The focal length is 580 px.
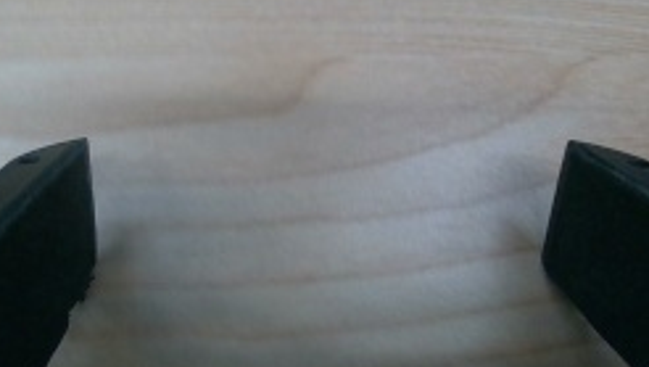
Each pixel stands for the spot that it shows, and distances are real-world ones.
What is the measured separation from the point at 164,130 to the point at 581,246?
0.077 metres

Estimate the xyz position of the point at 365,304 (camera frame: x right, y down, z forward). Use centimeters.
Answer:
(0.7, 2.2, 10.6)

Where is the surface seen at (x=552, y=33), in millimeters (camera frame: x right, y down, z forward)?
(51, -34, 134)

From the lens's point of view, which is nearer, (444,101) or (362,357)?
(362,357)

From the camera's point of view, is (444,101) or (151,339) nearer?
(151,339)

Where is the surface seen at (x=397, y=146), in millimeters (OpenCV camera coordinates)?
(14, -8, 119)

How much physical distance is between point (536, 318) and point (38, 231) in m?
0.087

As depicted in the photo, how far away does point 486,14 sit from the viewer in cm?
13.4

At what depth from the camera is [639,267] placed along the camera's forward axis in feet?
0.262

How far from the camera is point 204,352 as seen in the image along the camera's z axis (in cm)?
9.9

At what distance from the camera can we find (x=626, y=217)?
8.2cm

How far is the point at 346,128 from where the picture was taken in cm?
11.9

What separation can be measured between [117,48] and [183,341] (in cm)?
6.3

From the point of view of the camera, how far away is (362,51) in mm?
125

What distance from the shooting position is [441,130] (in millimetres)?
121

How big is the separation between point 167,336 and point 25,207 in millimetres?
41

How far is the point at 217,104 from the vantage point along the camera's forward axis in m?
0.117

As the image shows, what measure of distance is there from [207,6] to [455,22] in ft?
0.184

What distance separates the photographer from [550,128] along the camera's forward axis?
125mm

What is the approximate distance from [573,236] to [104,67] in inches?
3.69

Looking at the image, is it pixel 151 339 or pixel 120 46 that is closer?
pixel 151 339
